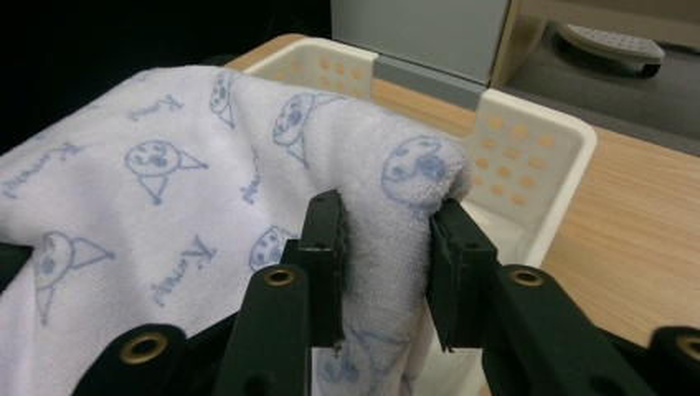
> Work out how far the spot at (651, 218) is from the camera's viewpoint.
244 millimeters
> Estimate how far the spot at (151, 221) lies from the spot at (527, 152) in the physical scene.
195 millimeters
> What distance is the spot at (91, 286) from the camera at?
106 millimeters
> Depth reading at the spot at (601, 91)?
1312 millimeters
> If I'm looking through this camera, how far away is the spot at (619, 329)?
194 millimeters
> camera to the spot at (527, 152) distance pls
208 millimeters
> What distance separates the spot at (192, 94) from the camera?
163 millimeters
